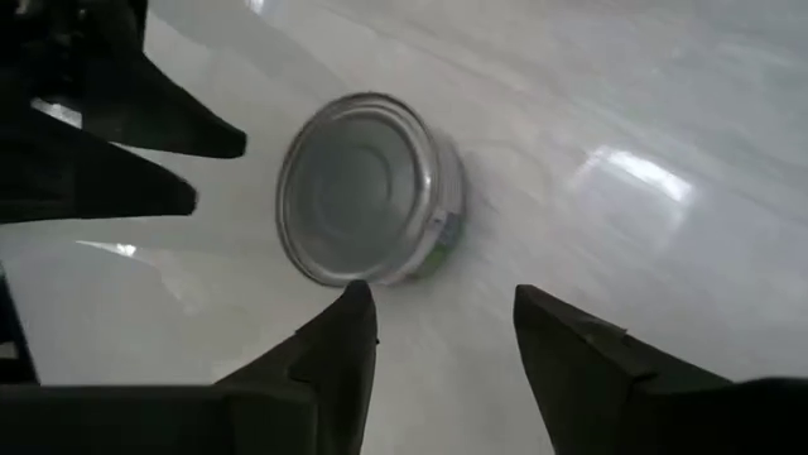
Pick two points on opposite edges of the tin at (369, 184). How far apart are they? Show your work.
True size ~ 8.0 cm
Edge pixels: (365, 92), (374, 282)
Size in pixels = sqrt((374 - 365)**2 + (282 - 92)**2) = 190 px
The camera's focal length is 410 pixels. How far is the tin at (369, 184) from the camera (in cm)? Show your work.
Depth = focal length * true size / size in pixels = 410 * 8.0 / 190 = 17.3 cm
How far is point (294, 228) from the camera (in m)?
0.177
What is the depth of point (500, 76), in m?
0.179
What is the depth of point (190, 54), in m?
0.301
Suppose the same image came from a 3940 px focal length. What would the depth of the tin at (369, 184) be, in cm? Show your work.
Depth = focal length * true size / size in pixels = 3940 * 8.0 / 190 = 165.9 cm
